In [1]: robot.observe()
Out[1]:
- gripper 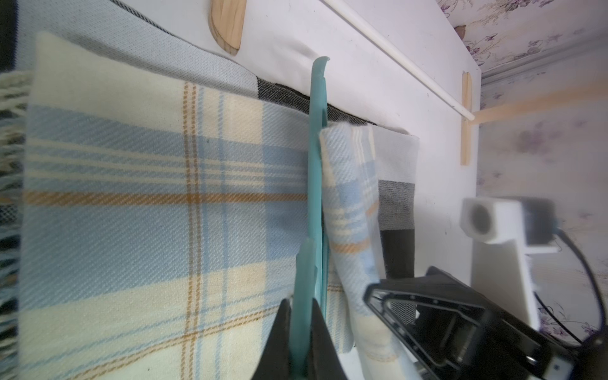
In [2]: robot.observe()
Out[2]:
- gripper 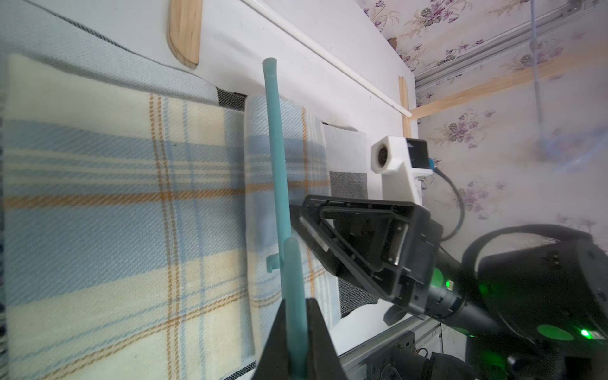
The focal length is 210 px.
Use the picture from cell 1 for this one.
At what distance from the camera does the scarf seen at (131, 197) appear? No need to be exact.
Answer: 0.14 m
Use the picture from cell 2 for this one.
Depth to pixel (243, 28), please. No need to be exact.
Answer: 0.29 m
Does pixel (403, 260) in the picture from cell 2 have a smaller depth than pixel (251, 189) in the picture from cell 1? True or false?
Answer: True
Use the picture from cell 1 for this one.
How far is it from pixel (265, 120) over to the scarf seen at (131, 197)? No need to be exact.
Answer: 0.12 m
